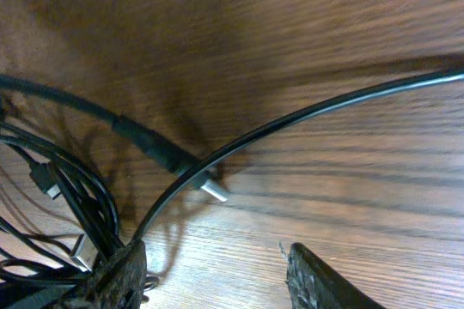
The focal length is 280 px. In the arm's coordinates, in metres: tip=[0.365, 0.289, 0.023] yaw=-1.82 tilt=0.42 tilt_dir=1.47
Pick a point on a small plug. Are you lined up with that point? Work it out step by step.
Small plug: pixel (41, 176)
Where the gripper would land: (248, 203)
Offset right in the image ~ -0.116 m
Offset up in the image ~ -0.008 m (measured parallel to the ground, though from here the point appears above the landing spot)
Image right, in the arm's axes = (cos(yaw), sin(yaw)) = (cos(-1.82), sin(-1.82)) = (-0.247, -0.969)
Image up, in the arm's axes = (-sin(yaw), cos(yaw)) = (0.969, -0.247)
Move = offset right * image right + offset up * image up = -0.116 * (-0.247, -0.969) + (-0.008) * (0.969, -0.247) = (0.021, 0.114) m
Goal = tip + move = (0.365, 0.289) + (0.021, 0.114) = (0.386, 0.403) m
Length of the move = sqrt(0.021**2 + 0.114**2) = 0.116 m
Lined up (within 0.02 m)? 0.116 >= 0.02, so no
